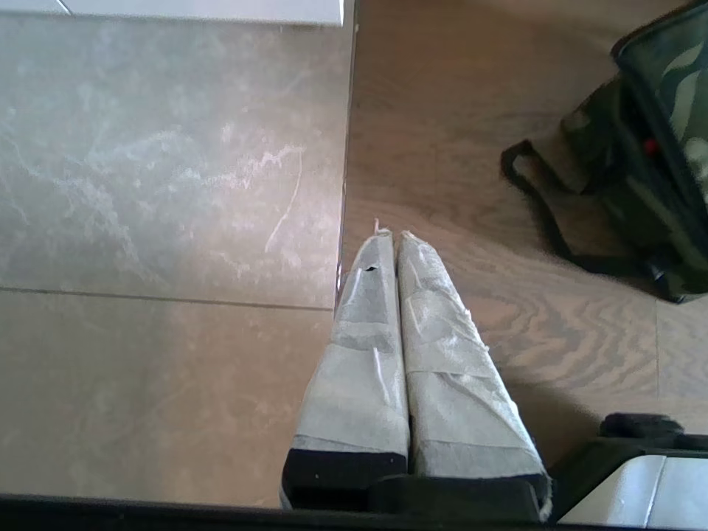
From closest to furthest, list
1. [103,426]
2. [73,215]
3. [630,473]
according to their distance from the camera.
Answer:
[630,473]
[103,426]
[73,215]

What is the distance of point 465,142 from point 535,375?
0.338 m

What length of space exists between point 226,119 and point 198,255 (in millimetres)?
206

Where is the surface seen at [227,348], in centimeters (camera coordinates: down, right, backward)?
(11.2, -17.0, -63.8)

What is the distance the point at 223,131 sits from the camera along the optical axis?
2.276ft

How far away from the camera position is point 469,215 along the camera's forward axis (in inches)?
26.37

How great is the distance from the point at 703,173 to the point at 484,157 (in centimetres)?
26.0

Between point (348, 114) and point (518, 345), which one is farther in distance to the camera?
point (348, 114)

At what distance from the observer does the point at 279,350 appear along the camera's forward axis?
638 millimetres

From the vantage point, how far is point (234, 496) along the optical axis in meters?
0.599

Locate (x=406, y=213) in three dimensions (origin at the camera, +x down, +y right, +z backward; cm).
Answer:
(-7.3, 7.5, -67.1)

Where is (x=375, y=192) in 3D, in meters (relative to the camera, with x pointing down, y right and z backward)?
(-0.103, 0.032, -0.677)

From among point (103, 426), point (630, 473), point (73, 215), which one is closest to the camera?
point (630, 473)

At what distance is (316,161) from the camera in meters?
0.685

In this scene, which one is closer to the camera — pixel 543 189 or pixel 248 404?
pixel 248 404

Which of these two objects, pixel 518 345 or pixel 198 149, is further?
pixel 198 149

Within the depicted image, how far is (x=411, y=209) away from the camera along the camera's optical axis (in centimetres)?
67.2

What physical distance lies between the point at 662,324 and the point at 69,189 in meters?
0.851

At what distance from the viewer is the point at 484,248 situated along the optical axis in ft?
2.171

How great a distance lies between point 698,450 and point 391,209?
0.433 m

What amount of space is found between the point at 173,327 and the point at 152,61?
1.320 feet

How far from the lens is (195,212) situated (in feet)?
2.205

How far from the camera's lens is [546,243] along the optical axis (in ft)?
2.172
